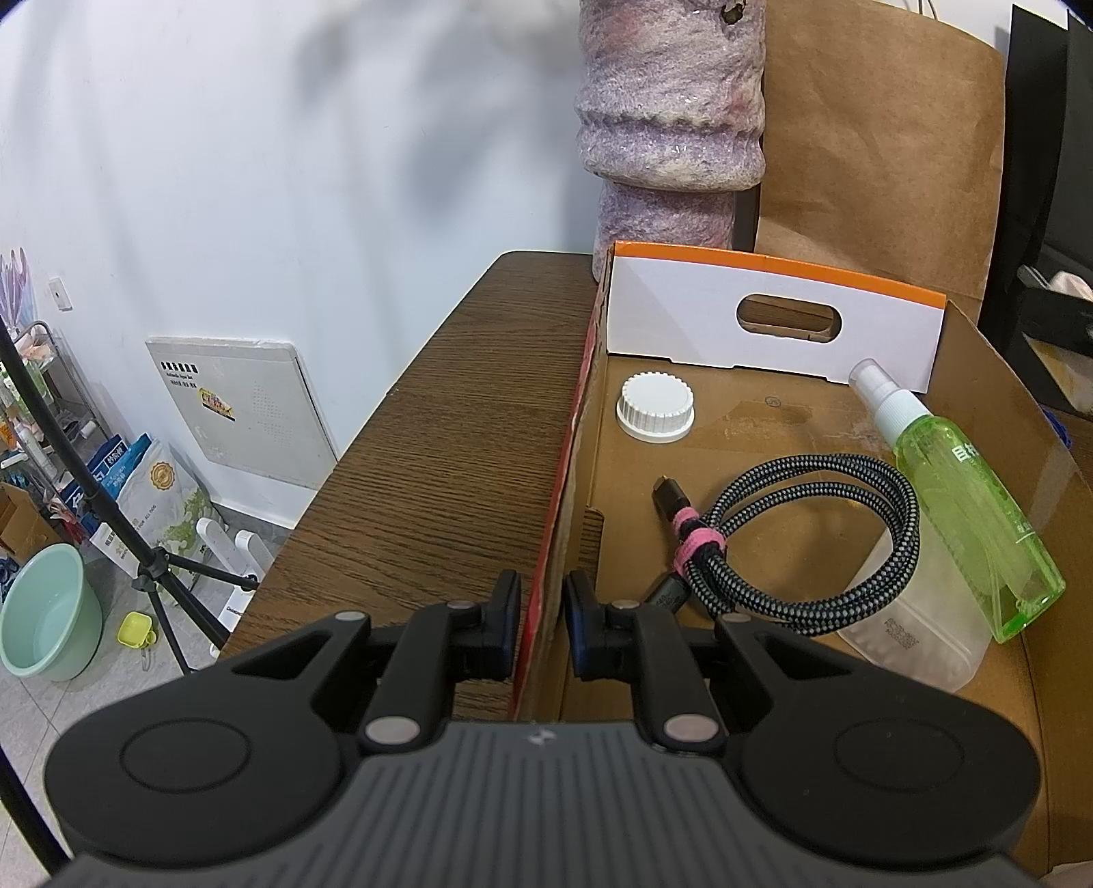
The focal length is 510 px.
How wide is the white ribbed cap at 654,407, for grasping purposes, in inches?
1.6 inches
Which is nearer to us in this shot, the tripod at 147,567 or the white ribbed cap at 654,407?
the white ribbed cap
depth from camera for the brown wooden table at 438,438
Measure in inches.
10.4 inches
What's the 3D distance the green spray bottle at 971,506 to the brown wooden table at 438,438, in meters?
0.243 meters
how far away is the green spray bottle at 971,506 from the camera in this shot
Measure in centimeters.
12.6 centimeters
